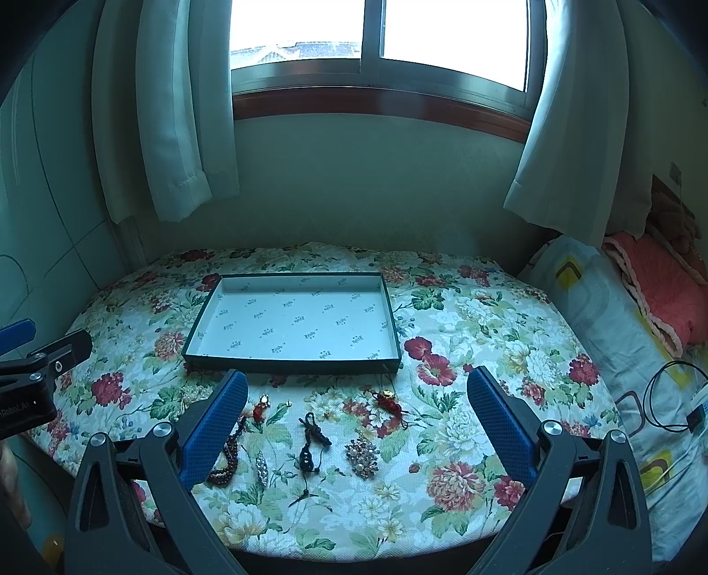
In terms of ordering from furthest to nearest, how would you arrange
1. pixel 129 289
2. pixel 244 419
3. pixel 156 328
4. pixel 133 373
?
pixel 129 289
pixel 156 328
pixel 133 373
pixel 244 419

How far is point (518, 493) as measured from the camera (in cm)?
22.7

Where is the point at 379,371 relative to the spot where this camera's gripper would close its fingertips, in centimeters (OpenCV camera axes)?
(3.1, 7.3, 25.3)

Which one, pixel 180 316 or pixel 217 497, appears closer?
pixel 217 497

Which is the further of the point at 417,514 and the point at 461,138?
the point at 461,138

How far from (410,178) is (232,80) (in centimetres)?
59.0

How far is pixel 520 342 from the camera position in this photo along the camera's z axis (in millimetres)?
435

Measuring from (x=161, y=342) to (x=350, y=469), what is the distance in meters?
0.39

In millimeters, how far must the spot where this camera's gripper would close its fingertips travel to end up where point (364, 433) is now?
228

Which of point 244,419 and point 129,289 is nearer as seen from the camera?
point 244,419

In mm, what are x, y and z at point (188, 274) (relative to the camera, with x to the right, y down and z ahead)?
(-426, -54, 593)

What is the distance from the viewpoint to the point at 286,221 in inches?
27.39

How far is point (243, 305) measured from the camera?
48.7cm

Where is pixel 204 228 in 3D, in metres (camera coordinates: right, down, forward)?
(-0.432, -0.192, 0.668)

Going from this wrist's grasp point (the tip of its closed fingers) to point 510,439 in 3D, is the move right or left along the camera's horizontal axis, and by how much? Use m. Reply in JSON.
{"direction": "right", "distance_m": 0.053}

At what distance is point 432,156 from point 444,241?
0.25m

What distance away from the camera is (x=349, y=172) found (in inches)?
24.92

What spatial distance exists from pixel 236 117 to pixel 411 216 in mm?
538

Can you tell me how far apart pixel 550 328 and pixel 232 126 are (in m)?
0.84

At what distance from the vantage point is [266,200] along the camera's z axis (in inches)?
25.81

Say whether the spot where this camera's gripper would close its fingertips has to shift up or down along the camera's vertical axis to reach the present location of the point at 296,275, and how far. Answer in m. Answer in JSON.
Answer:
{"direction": "up", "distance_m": 0.076}

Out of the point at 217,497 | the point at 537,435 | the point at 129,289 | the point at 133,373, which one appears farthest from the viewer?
the point at 129,289

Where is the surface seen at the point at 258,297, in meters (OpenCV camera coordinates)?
(-0.191, 0.003, 0.506)

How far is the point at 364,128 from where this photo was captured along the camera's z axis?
56.9 centimetres

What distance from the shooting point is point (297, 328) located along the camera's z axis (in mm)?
448

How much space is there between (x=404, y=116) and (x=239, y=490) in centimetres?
77.8

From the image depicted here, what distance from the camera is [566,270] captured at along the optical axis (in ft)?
1.88
